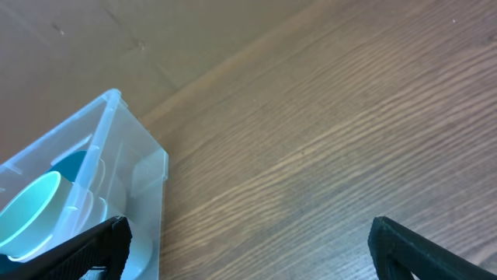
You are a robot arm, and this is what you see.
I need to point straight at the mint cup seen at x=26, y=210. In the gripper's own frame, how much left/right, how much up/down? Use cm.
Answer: Left: 21.8 centimetres, then down: 9.6 centimetres
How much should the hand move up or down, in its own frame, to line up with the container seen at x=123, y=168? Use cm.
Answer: Down: 9.1 centimetres
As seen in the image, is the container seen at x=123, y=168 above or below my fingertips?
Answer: Above
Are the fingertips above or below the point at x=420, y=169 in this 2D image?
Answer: Below
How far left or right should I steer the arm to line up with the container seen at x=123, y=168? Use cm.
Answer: Left: 15.4 centimetres
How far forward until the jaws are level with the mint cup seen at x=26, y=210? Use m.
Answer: 0.122 metres
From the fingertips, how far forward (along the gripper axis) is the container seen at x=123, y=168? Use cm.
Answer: 19.5 centimetres
